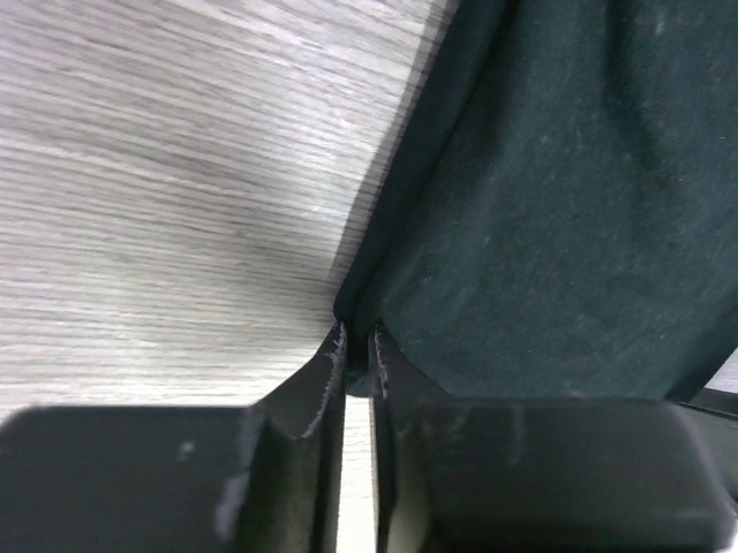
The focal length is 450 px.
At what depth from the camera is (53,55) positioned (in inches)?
3.40

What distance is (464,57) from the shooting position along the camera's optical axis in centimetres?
11.7

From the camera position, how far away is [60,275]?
0.352ft

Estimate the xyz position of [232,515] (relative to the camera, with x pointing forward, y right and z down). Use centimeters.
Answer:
(3.6, -1.1, 1.9)

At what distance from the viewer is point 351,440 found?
0.184 m

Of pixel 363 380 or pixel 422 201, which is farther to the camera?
pixel 363 380

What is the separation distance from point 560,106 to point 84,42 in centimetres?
12.5

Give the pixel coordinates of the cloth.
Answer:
(392,311)

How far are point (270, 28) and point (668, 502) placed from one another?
10.7 cm

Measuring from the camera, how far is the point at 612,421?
0.110 ft

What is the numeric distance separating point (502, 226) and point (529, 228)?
0.045ft

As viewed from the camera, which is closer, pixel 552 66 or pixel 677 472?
pixel 677 472

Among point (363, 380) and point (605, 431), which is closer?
point (605, 431)

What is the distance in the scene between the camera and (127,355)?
125 mm

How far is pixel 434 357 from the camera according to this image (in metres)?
0.173

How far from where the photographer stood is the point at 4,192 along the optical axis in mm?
94

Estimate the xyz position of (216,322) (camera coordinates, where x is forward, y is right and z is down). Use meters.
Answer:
(0.131, -0.045, 0.012)

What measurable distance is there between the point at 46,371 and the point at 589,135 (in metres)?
0.177
